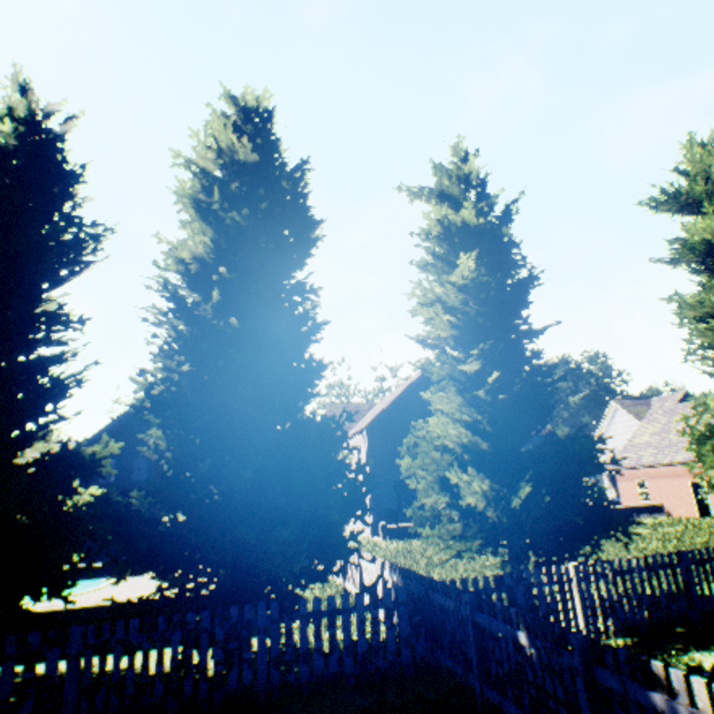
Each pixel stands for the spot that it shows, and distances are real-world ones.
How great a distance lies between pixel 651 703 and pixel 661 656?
596cm

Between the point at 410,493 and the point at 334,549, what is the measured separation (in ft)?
89.1

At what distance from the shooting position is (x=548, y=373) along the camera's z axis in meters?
12.4

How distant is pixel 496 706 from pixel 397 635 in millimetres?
4642

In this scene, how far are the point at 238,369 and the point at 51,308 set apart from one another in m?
5.48

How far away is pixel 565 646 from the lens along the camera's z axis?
5.21 m

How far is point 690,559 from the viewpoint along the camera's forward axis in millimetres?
10456

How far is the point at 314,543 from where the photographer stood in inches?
388

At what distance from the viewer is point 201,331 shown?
1040 centimetres

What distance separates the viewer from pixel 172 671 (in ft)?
25.4

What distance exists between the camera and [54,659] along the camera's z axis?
7.46 metres

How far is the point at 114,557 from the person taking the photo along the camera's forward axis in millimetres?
9314

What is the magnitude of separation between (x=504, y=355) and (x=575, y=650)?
851 centimetres

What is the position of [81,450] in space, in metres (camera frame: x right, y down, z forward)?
(-5.61, 1.86, 10.96)

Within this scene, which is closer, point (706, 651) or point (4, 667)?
point (4, 667)

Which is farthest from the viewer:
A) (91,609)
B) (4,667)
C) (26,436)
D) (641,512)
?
(641,512)

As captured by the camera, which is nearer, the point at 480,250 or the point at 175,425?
the point at 175,425

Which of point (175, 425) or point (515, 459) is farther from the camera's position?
point (515, 459)

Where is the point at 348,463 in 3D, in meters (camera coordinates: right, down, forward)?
(-0.15, 2.17, 11.08)

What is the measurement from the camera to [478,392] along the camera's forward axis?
12443mm

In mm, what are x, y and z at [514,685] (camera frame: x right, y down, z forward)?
(1780, 3661, 6235)

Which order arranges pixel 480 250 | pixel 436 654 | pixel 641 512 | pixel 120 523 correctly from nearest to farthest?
pixel 436 654
pixel 120 523
pixel 480 250
pixel 641 512

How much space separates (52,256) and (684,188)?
755 inches
